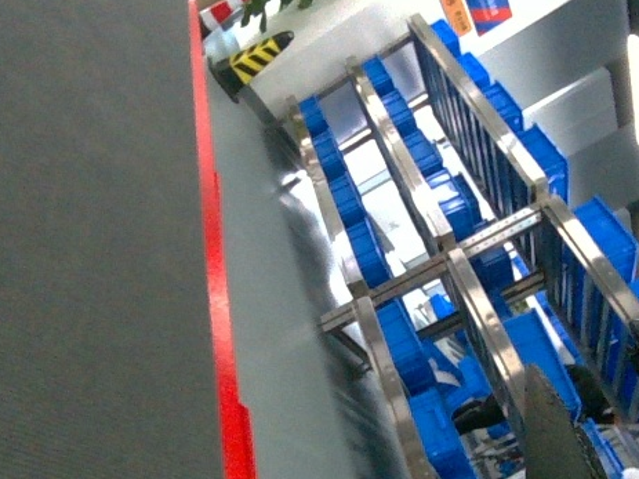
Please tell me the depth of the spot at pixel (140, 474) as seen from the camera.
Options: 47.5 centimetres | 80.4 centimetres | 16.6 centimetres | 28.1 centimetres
28.1 centimetres
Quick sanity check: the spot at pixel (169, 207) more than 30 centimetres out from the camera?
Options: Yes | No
Yes
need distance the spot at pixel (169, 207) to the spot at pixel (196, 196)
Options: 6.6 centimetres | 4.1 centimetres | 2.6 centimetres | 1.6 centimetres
6.6 centimetres
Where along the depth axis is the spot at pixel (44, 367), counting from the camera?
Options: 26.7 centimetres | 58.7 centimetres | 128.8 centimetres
26.7 centimetres
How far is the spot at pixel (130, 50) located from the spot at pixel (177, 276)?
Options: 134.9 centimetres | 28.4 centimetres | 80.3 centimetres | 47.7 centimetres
28.4 centimetres
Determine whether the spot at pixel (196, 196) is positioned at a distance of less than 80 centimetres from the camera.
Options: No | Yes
Yes
